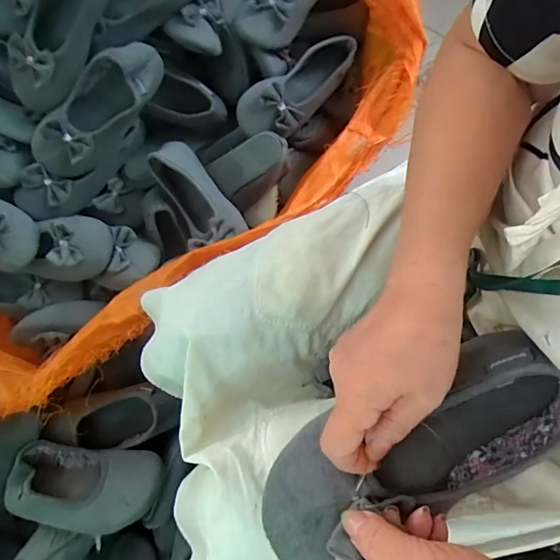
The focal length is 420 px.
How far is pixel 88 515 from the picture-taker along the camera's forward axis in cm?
51.8

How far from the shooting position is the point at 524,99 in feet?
1.00

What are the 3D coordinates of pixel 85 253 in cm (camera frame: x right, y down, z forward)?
(-30.8, -4.2, 67.1)

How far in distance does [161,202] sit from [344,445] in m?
0.52

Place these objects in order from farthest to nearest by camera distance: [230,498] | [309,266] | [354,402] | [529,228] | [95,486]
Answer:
[95,486]
[309,266]
[230,498]
[354,402]
[529,228]

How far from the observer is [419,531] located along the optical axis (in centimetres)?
25.8

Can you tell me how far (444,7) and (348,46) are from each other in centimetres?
49.2

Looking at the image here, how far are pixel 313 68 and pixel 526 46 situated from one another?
0.52m

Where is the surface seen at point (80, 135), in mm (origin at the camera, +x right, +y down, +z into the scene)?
(-309, -225, 658)

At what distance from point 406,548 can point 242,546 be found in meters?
0.13

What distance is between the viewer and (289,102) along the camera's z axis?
2.234 feet

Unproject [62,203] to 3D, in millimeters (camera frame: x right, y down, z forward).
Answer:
(-359, -126, 697)

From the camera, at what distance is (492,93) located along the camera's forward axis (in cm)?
29.7

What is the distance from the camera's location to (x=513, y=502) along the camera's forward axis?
1.003 feet

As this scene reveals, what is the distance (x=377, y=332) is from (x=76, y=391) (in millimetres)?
560

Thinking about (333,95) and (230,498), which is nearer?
(230,498)

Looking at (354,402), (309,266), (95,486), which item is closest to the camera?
(354,402)

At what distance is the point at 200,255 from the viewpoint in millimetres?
566

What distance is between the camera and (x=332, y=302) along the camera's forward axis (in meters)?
0.37

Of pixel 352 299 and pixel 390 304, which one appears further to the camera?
pixel 352 299

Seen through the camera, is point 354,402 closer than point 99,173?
Yes

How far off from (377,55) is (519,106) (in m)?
0.56

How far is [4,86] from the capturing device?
0.73m
